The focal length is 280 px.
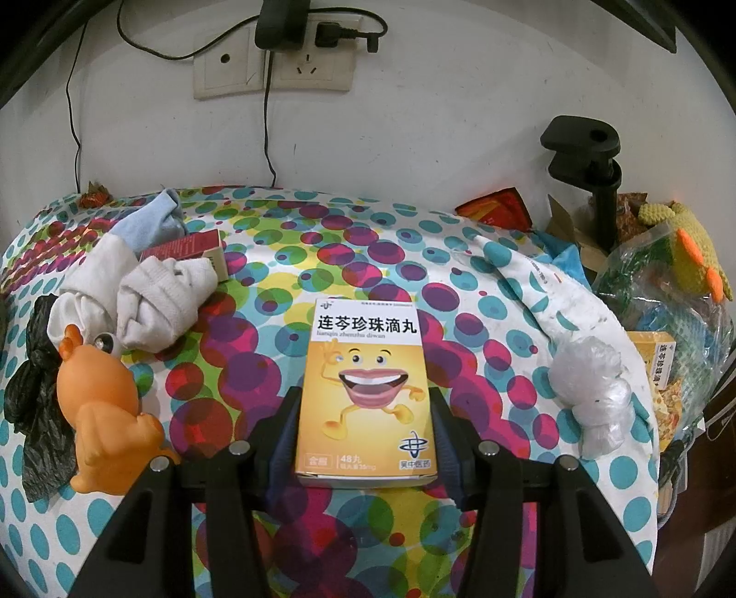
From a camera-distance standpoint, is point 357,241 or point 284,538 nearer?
point 284,538

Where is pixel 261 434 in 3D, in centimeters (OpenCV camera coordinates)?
(-3.5, 4.0, 8.7)

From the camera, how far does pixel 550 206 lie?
0.868 ft

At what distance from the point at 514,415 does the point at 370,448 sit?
0.094 metres

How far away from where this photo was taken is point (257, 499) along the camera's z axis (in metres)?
0.064

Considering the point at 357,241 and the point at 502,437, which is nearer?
the point at 502,437

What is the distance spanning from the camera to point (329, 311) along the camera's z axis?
13.8 centimetres

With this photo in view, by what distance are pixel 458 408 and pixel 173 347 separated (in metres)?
0.168

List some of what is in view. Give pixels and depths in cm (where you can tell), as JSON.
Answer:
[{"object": "rubber toy", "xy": [103, 413]}, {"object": "table cover", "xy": [368, 258], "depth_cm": 21.6}, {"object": "medicine box", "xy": [366, 391], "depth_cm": 11.1}, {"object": "bag", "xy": [38, 405]}]

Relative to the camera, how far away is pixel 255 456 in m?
0.075

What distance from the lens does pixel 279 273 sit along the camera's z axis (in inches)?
7.63

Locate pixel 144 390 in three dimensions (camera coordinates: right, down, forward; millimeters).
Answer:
(-123, 41, 120)

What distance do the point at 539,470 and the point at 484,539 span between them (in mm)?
38

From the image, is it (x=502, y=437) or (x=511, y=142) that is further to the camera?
(x=511, y=142)

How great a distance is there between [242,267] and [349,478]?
0.165 meters

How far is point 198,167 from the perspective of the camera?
0.861 feet

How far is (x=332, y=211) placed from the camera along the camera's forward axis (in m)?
0.259

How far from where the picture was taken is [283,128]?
9.20 inches
